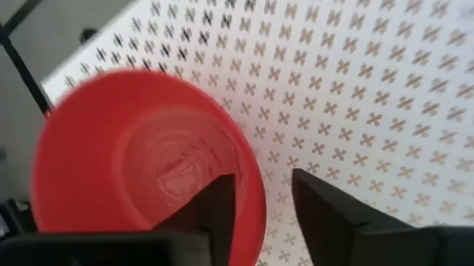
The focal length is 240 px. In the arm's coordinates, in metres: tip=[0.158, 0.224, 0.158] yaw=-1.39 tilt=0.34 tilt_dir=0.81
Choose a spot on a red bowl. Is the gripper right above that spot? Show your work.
Red bowl: at (141, 139)
Where the gripper would land: (266, 166)
Offset right in the picture ≈ -0.075 m
Offset up in the picture ≈ 0.015 m
Picture right, in the arm's axes = (cos(yaw), sin(yaw)) = (cos(-1.39), sin(-1.39)) = (0.180, -0.984)
Picture up, in the arm's axes = (-sin(yaw), cos(yaw)) = (0.984, 0.180)
Move = offset right × picture right + offset up × picture up = -0.075 × (0.180, -0.984) + 0.015 × (0.984, 0.180) = (0.001, 0.076) m
Target = tip + move = (0.158, 0.224) + (0.001, 0.076) = (0.159, 0.300) m
Distance to move = √(0.001² + 0.076²) = 0.076 m
Lined up (within 0.02 m)? 0.076 ≥ 0.02, so no
